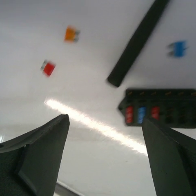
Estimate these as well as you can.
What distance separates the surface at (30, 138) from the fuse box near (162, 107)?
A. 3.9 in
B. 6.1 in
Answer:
B
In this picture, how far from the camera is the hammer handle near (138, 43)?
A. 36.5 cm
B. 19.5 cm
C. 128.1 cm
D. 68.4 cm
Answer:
B
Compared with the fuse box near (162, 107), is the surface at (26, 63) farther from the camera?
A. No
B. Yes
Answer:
B
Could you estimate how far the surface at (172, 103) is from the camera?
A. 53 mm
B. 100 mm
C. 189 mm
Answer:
C
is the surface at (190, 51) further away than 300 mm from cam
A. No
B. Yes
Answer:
A
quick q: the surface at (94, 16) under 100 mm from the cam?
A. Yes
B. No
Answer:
B
